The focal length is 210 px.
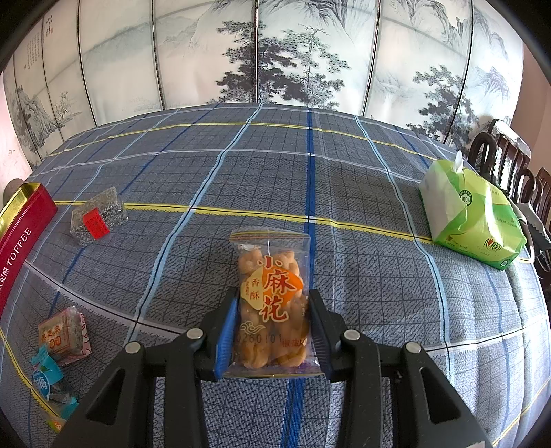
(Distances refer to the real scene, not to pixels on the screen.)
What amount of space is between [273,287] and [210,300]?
45mm

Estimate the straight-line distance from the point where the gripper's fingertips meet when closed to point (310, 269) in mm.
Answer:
32

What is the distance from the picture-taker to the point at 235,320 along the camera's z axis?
9.8 cm

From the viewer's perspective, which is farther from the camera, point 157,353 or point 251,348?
point 251,348

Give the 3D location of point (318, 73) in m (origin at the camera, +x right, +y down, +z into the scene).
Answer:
(0.196, -0.682, 0.665)

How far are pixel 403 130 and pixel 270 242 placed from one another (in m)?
0.472

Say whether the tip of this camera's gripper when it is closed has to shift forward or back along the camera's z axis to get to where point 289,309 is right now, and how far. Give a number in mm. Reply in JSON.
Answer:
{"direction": "back", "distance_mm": 27}

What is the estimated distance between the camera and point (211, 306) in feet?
0.402

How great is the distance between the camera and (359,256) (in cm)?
14.9

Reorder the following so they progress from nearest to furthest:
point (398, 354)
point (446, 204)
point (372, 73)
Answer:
point (398, 354)
point (446, 204)
point (372, 73)

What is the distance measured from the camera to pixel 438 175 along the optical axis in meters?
0.158

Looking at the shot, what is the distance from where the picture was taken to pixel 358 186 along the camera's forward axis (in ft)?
0.680

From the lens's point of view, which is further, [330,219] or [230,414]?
[330,219]

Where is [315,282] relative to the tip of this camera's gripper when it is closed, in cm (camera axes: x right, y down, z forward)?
(2.8, -0.8, 0.6)

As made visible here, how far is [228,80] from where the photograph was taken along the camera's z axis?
0.702 meters

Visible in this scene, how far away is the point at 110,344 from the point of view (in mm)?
97

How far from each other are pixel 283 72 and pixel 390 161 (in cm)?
70.8

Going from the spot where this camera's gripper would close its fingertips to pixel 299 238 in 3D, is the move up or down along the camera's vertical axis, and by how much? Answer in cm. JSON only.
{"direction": "up", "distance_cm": 3.7}

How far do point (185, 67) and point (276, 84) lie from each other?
1.413 feet

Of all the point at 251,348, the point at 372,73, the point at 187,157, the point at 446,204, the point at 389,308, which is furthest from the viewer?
the point at 372,73

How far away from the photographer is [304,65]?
0.637 m

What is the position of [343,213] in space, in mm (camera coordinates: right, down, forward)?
(64, -22, 179)

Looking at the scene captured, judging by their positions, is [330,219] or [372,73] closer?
[330,219]

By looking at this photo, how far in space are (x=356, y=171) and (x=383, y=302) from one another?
16.4 cm

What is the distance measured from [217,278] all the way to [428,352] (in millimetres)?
154

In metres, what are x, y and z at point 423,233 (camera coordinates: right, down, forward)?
(0.148, -0.005, 0.168)

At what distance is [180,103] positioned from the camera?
807 millimetres
